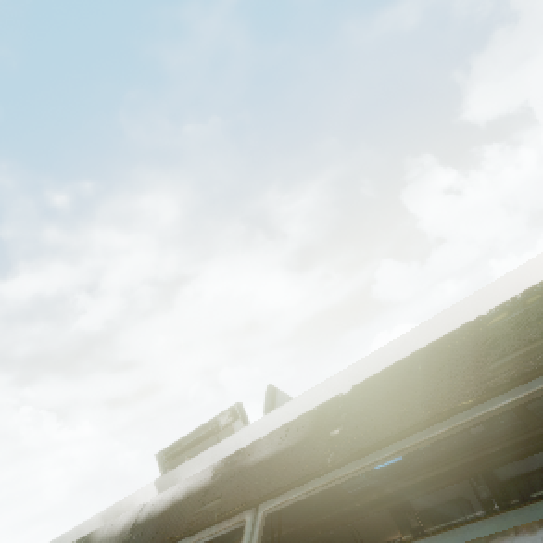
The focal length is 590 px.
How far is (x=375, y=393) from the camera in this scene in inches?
206

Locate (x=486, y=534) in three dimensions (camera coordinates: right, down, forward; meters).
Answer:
(0.97, 1.20, 2.59)

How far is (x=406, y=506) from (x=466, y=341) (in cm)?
767

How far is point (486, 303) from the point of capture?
512cm

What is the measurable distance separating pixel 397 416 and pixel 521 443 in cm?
514

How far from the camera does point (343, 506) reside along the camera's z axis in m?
10.6

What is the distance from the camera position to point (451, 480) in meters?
9.63

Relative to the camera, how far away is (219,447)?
707cm

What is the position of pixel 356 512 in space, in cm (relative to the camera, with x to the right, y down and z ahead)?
(158, 453, 1064)

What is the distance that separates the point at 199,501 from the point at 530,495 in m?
6.29

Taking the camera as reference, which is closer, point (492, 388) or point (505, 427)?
point (492, 388)

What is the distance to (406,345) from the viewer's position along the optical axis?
5.56 metres

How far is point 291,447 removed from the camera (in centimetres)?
564

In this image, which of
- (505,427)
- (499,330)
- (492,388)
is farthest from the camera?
(505,427)

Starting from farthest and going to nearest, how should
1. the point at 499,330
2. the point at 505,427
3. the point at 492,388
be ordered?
the point at 505,427 > the point at 499,330 > the point at 492,388

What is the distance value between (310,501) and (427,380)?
687cm

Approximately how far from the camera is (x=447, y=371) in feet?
15.2

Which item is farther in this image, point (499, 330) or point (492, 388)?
point (499, 330)

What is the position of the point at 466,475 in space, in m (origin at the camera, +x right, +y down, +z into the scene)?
(3.17, 3.39, 9.48)

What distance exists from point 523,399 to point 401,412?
179cm

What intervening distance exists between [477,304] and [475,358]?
796 millimetres

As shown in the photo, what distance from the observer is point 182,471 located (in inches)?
295
